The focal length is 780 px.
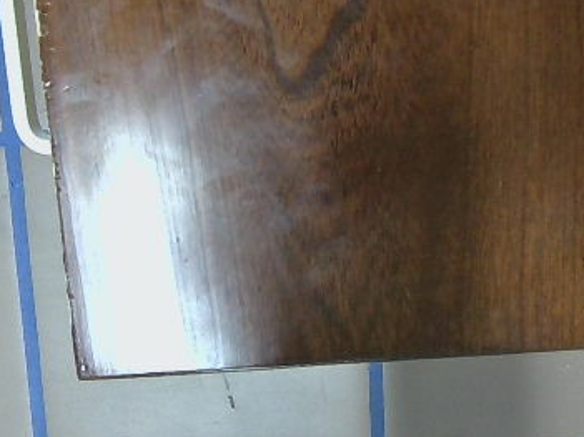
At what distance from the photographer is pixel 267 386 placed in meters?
0.567

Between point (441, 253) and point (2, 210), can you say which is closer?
point (441, 253)

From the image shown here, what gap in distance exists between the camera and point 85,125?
12.10 inches

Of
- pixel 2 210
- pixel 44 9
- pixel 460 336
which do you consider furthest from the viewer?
pixel 2 210

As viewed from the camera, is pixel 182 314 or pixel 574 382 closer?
pixel 182 314

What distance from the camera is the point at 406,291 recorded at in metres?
0.317

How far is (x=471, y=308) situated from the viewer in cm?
31.8

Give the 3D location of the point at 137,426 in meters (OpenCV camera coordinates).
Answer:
(-0.112, 0.151, 0.578)

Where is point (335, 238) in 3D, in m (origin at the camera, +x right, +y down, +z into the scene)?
(0.017, 0.008, 0.314)

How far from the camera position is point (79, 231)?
31.7 centimetres

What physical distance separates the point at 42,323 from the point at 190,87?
1.040 feet

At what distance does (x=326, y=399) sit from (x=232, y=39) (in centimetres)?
33.9

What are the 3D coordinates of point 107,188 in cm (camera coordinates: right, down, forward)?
(-7.4, -1.2, 31.3)

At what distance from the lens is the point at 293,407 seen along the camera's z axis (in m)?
0.571

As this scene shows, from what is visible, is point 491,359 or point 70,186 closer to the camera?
point 70,186

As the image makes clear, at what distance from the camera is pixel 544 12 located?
0.961ft

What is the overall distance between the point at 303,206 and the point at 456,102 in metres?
0.073

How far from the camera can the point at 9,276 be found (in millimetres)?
553

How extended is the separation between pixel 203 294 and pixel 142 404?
282 mm

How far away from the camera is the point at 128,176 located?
1.022 feet

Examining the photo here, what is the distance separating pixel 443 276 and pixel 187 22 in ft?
0.470

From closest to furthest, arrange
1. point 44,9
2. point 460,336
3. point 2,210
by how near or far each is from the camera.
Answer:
1. point 44,9
2. point 460,336
3. point 2,210

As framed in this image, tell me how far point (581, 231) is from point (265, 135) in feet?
0.435
